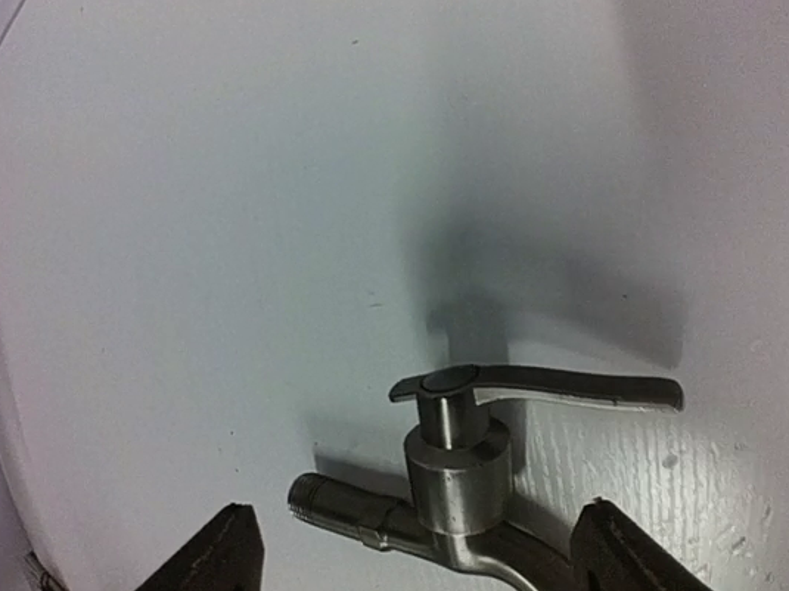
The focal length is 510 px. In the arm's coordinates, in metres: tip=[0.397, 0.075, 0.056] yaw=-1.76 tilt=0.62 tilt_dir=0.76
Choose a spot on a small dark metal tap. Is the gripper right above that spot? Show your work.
Small dark metal tap: pixel (463, 491)
Going straight down, the gripper lands at: (505, 449)
Offset right in the picture ≈ -0.009 m
Offset up in the picture ≈ -0.011 m
Picture right, in the arm's axes = (cos(yaw), sin(yaw)) = (cos(-1.76), sin(-1.76)) = (-0.188, -0.982)
Picture up, in the arm's axes = (-sin(yaw), cos(yaw)) = (0.982, -0.188)
Move = offset right * picture right + offset up * picture up = -0.009 * (-0.188, -0.982) + (-0.011) * (0.982, -0.188) = (-0.009, 0.011) m
Goal = tip + move = (0.397, 0.075) + (-0.009, 0.011) = (0.388, 0.086) m
Distance to move = sqrt((-0.009)^2 + 0.011^2) = 0.014 m
Lined up (within 0.02 m)? 0.014 < 0.02, so yes
